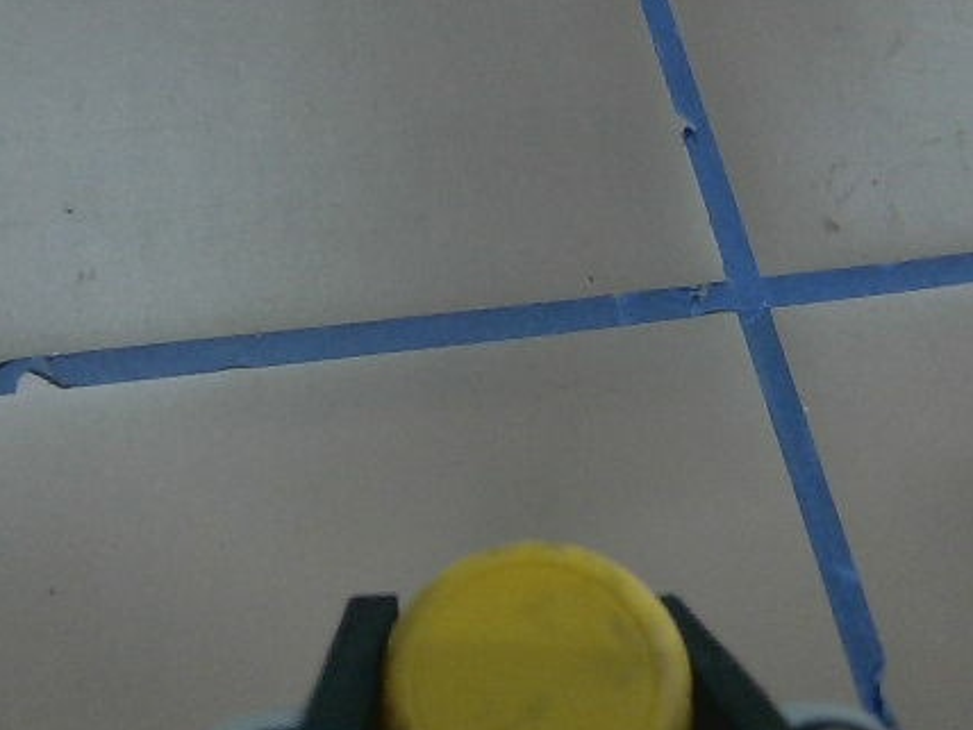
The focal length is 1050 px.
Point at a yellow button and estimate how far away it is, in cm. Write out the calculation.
Position in the image: (539, 706)
Edge pixels: (385, 684), (689, 684)
Span in the image = 689 - 385 = 304 px
True span ~ 3.8 cm
Distance from the camera = focal length * true span / span in the image = 1050 * 3.8 / 304 = 13.1 cm
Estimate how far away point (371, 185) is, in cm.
31.8
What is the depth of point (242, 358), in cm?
28.9
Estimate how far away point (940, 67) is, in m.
0.358
